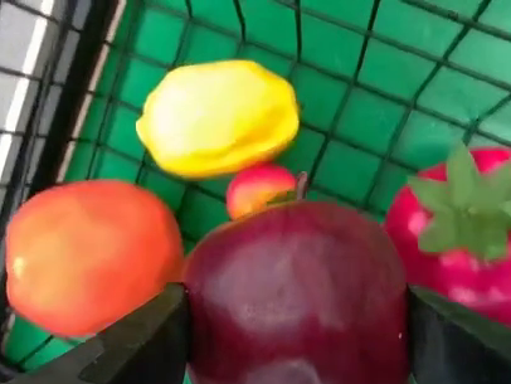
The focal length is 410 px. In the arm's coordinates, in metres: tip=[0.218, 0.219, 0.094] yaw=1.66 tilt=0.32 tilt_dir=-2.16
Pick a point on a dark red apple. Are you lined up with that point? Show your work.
Dark red apple: at (297, 320)
Where the gripper would land: (298, 301)
Gap right in the image ≈ 0.003 m
Gap up in the image ≈ 0.003 m
Image right, in the arm's axes = (cos(yaw), sin(yaw)) = (cos(1.66), sin(1.66)) = (-0.089, 0.996)
Image up, in the arm's axes = (-sin(yaw), cos(yaw)) = (-0.996, -0.089)
Move = gap right × image right + gap up × image up = 0.003 × (-0.089, 0.996) + 0.003 × (-0.996, -0.089) = (-0.003, 0.003) m
Goal = tip + move = (0.218, 0.219) + (-0.003, 0.003) = (0.215, 0.222) m
Distance to move = √((-0.003)² + 0.003²) = 0.004 m
Lined up (within 0.02 m)? 0.004 < 0.02, so yes
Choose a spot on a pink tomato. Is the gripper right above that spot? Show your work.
Pink tomato: at (496, 233)
Where the gripper would land: (298, 301)
Gap right in the image ≈ 0.056 m
Gap up in the image ≈ 0.015 m
Image right, in the arm's axes = (cos(yaw), sin(yaw)) = (cos(1.66), sin(1.66)) = (-0.089, 0.996)
Image up, in the arm's axes = (-sin(yaw), cos(yaw)) = (-0.996, -0.089)
Move = gap right × image right + gap up × image up = 0.056 × (-0.089, 0.996) + 0.015 × (-0.996, -0.089) = (-0.020, 0.054) m
Goal = tip + move = (0.218, 0.219) + (-0.020, 0.054) = (0.198, 0.273) m
Distance to move = √((-0.020)² + 0.054²) = 0.058 m
Lined up (within 0.02 m)? 0.058 ≥ 0.02, so no
